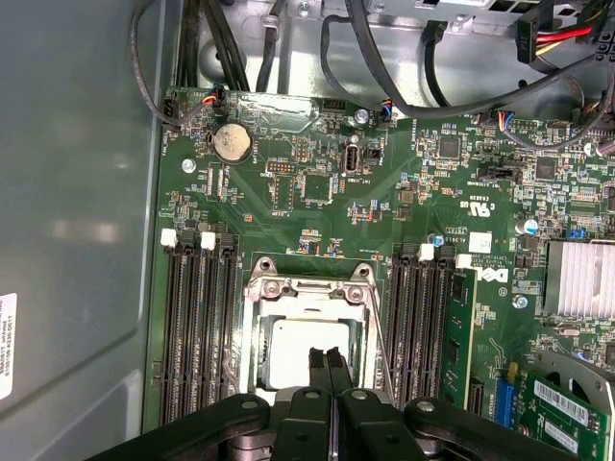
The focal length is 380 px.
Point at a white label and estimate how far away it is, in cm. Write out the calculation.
Position in the image: (545, 393)
Edges: (535, 386), (589, 420)
Size in the image = sqrt((589 - 535)**2 + (420 - 386)**2) = 64 px
True size ~ 3.1 cm
Distance = focal length * true size / size in the image = 380 * 3.1 / 64 = 18.4 cm
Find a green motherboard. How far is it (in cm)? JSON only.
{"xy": [430, 202], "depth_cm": 22.0}
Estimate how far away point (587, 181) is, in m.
0.22
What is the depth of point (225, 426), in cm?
9.8
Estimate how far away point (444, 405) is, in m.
0.11
